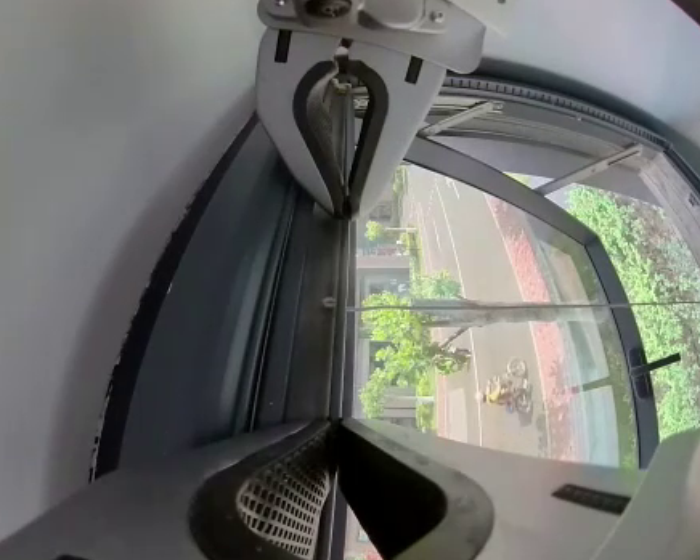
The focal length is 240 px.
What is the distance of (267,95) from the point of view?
102mm

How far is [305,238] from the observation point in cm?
14.1

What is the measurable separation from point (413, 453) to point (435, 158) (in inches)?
19.77

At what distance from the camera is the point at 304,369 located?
110 millimetres

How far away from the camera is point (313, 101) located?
11.3 cm

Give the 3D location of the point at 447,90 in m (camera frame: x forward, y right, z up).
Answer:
(0.338, 0.162, 0.312)

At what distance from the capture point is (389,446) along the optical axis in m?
0.072

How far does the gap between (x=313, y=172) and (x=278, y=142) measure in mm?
25

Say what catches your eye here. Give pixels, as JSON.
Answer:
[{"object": "bar", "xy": [345, 310]}]

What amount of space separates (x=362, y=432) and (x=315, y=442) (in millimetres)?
19

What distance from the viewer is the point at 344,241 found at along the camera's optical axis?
14.4cm

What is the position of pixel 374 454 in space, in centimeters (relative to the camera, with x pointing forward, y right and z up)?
(7.4, 1.0, -6.2)

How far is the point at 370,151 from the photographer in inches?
4.90

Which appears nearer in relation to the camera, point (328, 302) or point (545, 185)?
point (328, 302)

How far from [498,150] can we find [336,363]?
0.557 m

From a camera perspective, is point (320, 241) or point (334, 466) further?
point (320, 241)

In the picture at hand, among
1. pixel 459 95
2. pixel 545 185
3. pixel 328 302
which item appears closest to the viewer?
pixel 328 302

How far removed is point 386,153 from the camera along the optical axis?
12.5 cm
